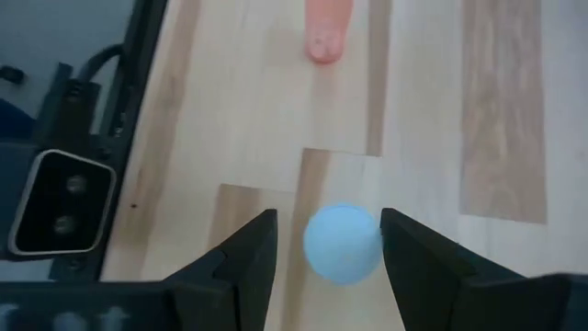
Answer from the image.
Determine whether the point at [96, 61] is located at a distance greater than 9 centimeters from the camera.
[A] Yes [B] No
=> A
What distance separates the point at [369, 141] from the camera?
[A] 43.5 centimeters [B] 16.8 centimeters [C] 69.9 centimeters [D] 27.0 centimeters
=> B
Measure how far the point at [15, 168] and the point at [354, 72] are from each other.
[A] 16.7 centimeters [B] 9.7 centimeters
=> A
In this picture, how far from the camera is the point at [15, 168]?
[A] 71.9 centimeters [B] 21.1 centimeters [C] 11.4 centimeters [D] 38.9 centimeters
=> C
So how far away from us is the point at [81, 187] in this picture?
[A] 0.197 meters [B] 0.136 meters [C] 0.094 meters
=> B
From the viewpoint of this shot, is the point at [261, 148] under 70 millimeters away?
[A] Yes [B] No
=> B
